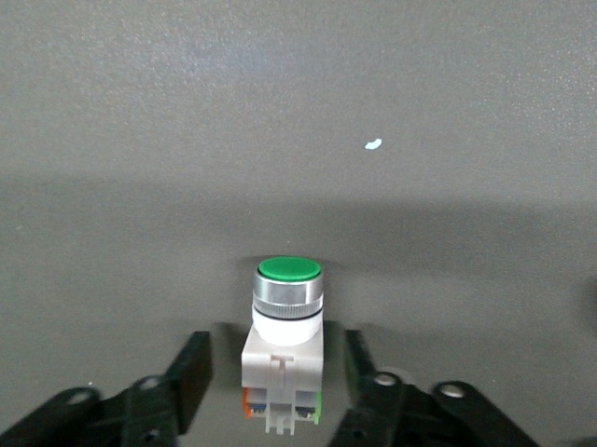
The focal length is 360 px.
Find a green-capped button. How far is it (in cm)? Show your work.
Position in the image: (286, 269)
Edges: (258, 269), (320, 269)
Size in the image = 320 - 258 = 62 px
Physical size ~ 2.4 cm
Depth = focal length * physical size / size in the image = 360 * 2.4 / 62 = 13.9 cm
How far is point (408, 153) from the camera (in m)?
0.15
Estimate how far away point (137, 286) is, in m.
0.17
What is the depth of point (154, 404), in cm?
10.3
